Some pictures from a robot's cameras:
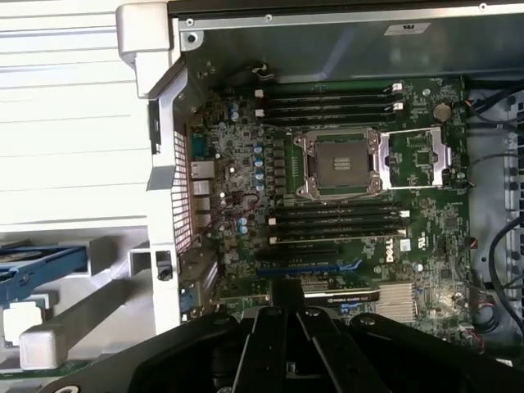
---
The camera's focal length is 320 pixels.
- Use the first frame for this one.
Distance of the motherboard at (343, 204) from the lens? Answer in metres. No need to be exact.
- ~0.36 m
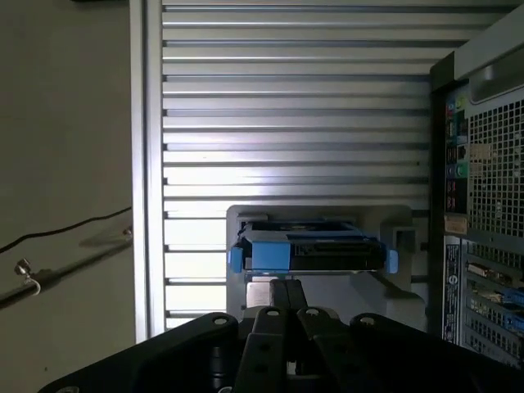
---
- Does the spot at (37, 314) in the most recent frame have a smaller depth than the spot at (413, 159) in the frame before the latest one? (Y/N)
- N
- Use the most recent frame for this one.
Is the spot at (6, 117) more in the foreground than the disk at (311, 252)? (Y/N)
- N
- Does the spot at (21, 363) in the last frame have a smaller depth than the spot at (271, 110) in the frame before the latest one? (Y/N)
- N
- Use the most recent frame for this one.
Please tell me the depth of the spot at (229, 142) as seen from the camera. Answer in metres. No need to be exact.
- ~0.38 m
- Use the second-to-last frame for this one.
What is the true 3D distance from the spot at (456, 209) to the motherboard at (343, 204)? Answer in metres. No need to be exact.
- ~0.13 m
